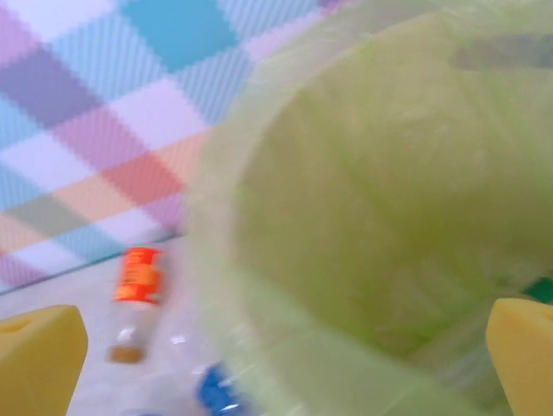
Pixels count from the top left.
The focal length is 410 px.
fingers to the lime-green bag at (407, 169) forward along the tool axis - 25.3 centimeters
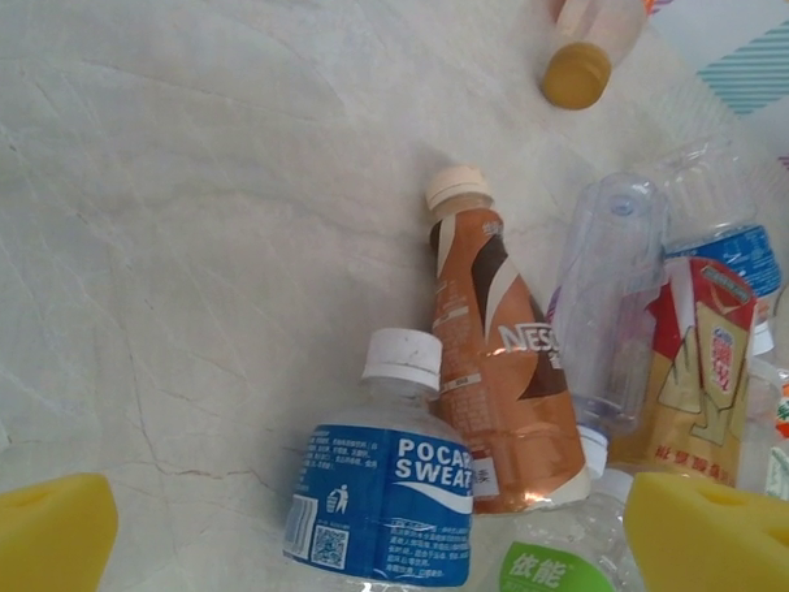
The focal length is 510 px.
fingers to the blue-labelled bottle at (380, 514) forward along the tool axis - 5.0 centimeters
